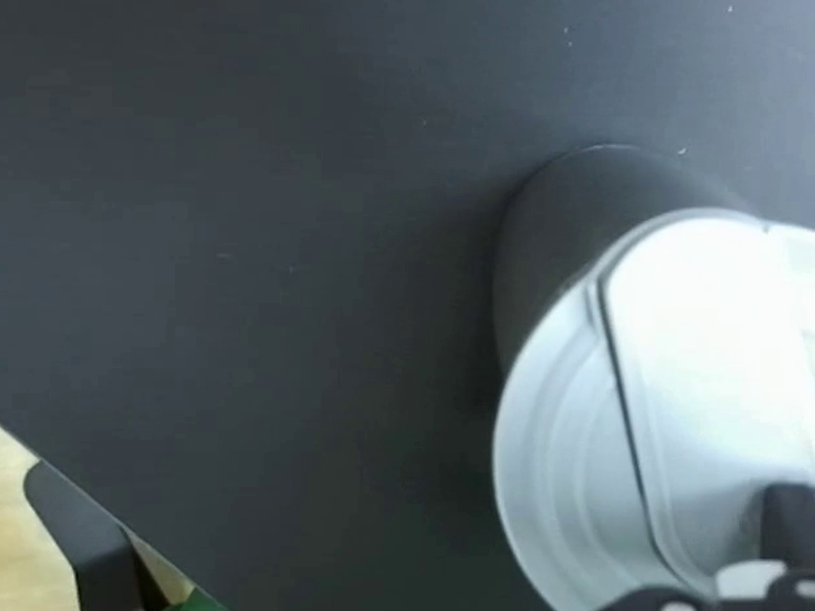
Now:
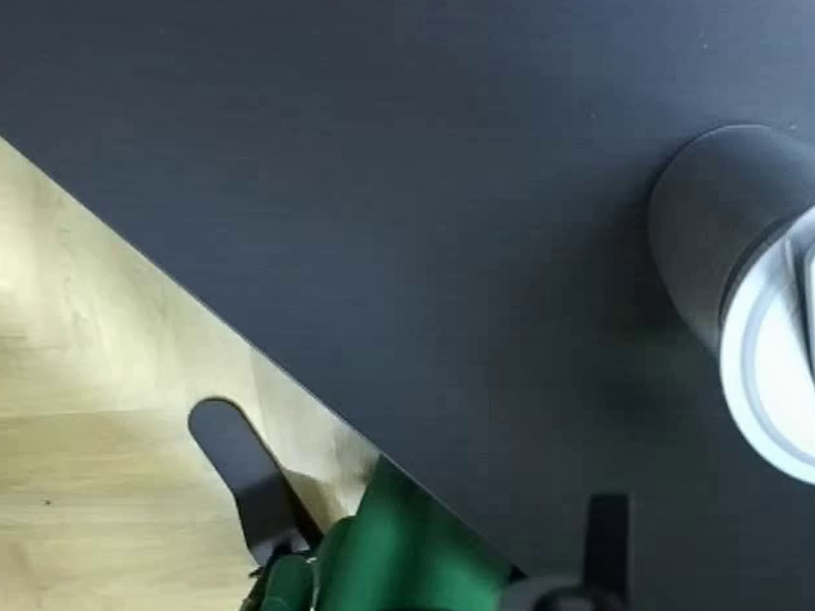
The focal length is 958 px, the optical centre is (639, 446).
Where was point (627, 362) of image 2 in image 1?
[471, 436]
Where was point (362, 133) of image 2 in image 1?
[118, 126]
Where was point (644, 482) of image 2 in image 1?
[492, 588]
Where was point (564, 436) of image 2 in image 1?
[389, 528]
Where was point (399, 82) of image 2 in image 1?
[168, 62]
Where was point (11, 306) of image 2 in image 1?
out of view
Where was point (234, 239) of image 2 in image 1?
out of view
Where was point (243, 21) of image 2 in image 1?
out of view
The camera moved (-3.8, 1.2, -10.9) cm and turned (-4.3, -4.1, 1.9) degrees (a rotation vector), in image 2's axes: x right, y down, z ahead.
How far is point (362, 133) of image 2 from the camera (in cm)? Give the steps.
In image 1: (118, 126)
Lens distortion: small
Corrected for the turn = (118, 126) rotated by (4.3, 4.1, -1.9) degrees = (180, 74)
Shift in x = 180 - 362 = -182 px
Pixels from centre = 180 - 639 = -459 px
Depth = (focal length × move right - pixels from centre × move ahead) / shift = (958 × (-3.8) - (-459) × (-10.9)) / (-182) = (-3640.4 - 5003.1) / (-182) = -8643.5 / (-182) = 47.5 cm
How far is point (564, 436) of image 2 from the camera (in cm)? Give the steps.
In image 1: (389, 528)
Lens distortion: small
Corrected for the turn = (389, 528) rotated by (4.3, 4.1, -1.9) degrees = (463, 462)
Shift in x = 463 - 564 = -101 px
Pixels from centre = 463 - 639 = -176 px
Depth = (focal length × move right - pixels from centre × move ahead) / shift = (958 × (-3.8) - (-176) × (-10.9)) / (-101) = (-3640.4 - 1918.4) / (-101) = -5558.8 / (-101) = 55.0 cm
